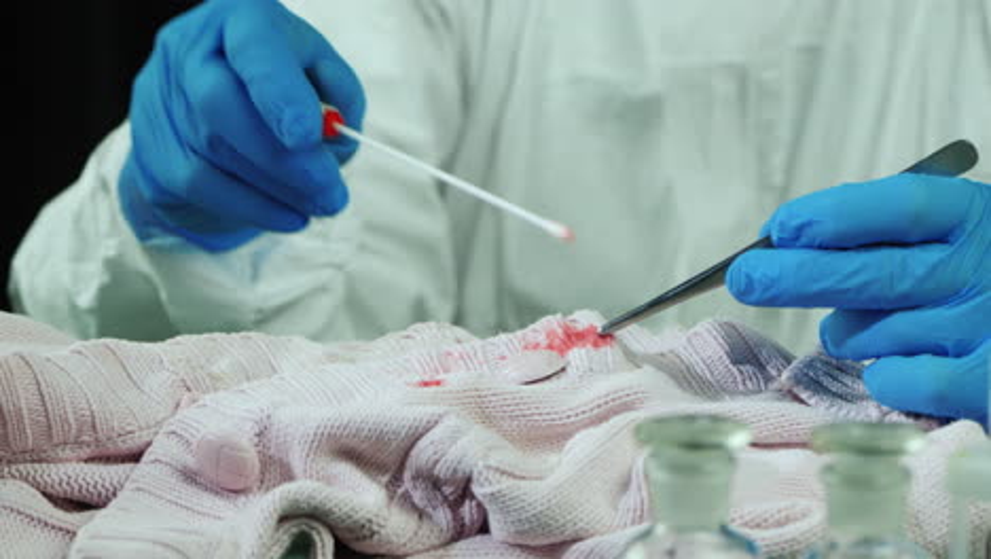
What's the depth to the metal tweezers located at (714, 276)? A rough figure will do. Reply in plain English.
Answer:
The metal tweezers located at (714, 276) are at a depth of 60 centimeters.
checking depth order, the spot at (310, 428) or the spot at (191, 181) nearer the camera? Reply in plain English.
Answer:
Depth-wise, of the spot at (310, 428) and the spot at (191, 181), the nearer is the spot at (310, 428).
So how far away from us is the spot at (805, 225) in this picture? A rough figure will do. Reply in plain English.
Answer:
The depth of the spot at (805, 225) is 61 centimeters.
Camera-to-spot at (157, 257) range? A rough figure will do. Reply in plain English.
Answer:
In camera coordinates, the spot at (157, 257) has a depth of 89 centimeters.
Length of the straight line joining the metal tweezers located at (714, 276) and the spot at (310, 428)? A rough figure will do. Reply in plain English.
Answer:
The vector from the metal tweezers located at (714, 276) to the spot at (310, 428) has a length of 15 centimeters.
